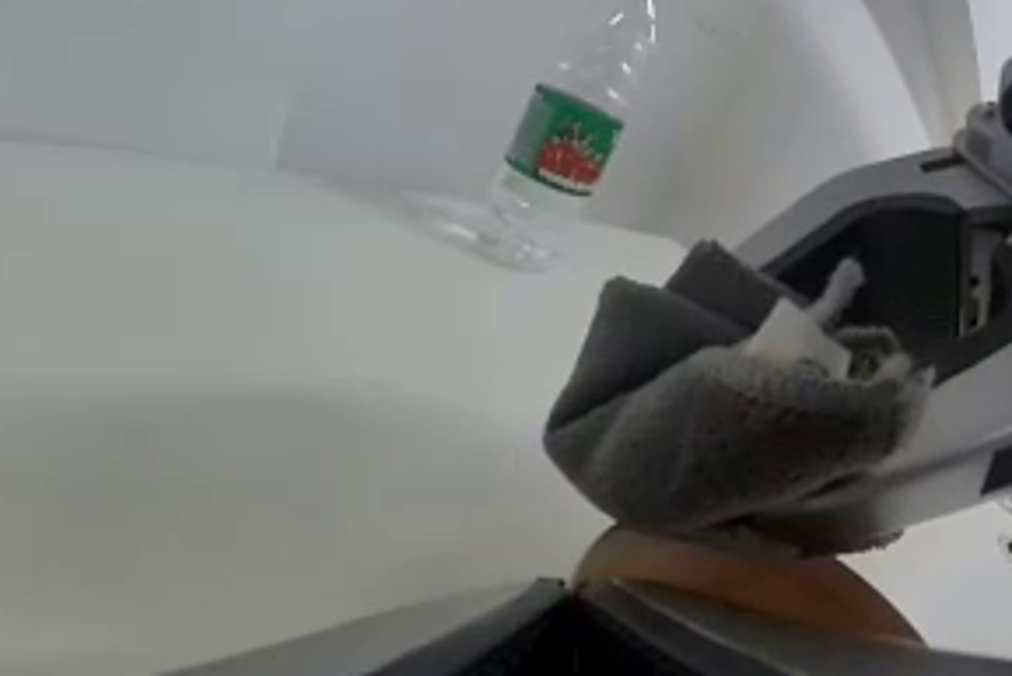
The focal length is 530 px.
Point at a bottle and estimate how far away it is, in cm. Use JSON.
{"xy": [572, 120], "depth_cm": 30.5}
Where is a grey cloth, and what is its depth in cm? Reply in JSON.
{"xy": [681, 432], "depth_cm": 9.5}
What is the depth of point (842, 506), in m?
0.10
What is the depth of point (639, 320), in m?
0.12
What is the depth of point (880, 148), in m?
1.41
